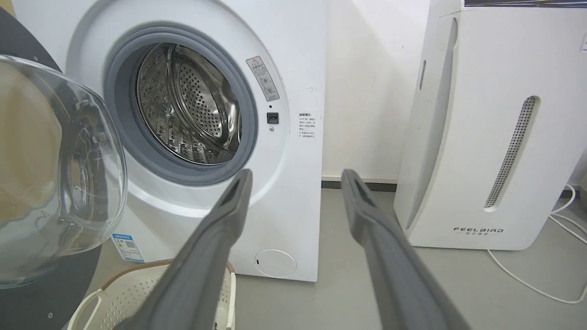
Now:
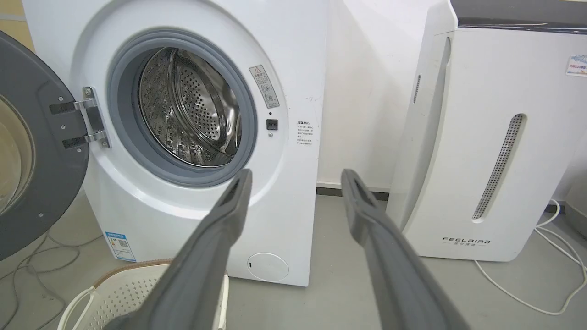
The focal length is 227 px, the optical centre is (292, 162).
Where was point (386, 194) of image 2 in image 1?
[393, 185]
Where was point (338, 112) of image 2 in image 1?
[341, 104]
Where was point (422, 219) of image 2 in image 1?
[431, 210]
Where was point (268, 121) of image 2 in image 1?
[268, 114]
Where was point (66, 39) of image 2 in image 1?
[60, 40]
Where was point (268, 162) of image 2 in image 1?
[270, 156]
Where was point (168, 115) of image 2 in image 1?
[169, 114]
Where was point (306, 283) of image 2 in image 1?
[315, 278]
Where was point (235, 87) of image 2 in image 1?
[232, 81]
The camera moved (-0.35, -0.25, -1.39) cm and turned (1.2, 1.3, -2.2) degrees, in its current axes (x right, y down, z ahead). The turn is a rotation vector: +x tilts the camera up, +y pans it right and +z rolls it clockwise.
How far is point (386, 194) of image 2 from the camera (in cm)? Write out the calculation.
Same point in image 1: (393, 185)
Lens distortion: small
Without the rotation = (393, 185) rotated by (-1.2, -1.3, 2.2) degrees = (386, 193)
Shift in y = 193 - 194 = -1 px, too small to triangulate
Estimated depth ≈ 102.2 cm
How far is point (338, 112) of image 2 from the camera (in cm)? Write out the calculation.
Same point in image 1: (341, 104)
Lens distortion: small
Without the rotation = (341, 104) rotated by (-1.2, -1.3, 2.2) degrees = (337, 111)
Shift in x = 337 - 338 = -1 px, too small to triangulate
Estimated depth ≈ 90.4 cm
